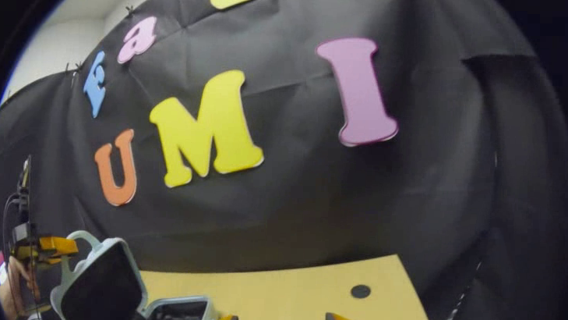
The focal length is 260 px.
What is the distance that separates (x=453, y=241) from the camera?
0.625 m

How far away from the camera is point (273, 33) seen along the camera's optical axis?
2.087ft

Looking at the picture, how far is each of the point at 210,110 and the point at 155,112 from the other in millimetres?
204

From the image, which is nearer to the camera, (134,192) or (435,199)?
(435,199)

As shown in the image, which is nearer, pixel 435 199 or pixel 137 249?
pixel 435 199

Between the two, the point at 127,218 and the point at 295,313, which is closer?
the point at 295,313

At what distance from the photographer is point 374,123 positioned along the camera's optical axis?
2.028 ft

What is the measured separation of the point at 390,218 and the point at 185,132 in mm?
653

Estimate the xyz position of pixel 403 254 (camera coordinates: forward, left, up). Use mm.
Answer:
(662, -369, -298)

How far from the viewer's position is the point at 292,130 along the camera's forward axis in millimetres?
663

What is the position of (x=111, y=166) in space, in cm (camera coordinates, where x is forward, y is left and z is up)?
(82.9, 65.5, 1.9)

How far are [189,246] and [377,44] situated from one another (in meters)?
0.920

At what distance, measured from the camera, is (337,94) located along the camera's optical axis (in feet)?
2.048

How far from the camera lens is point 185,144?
737 millimetres

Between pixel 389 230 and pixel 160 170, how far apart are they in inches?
28.97

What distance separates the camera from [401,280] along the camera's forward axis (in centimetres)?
55.0

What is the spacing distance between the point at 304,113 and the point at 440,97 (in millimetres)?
375

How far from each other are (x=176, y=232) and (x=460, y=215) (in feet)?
3.030

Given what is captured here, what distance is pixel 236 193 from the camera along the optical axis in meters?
0.727

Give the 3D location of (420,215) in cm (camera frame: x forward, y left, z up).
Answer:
(63.6, -38.6, -15.0)

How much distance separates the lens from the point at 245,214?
0.733m
